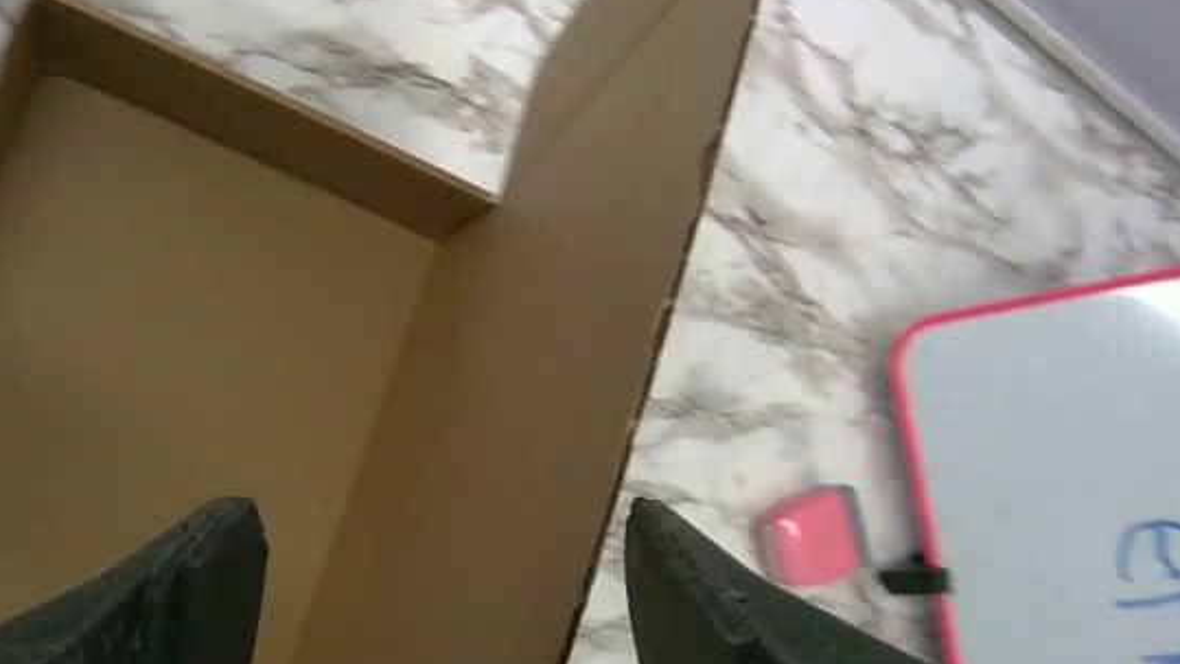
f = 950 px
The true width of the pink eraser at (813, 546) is 0.052 meters.
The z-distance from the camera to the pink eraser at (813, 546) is 0.471 meters.
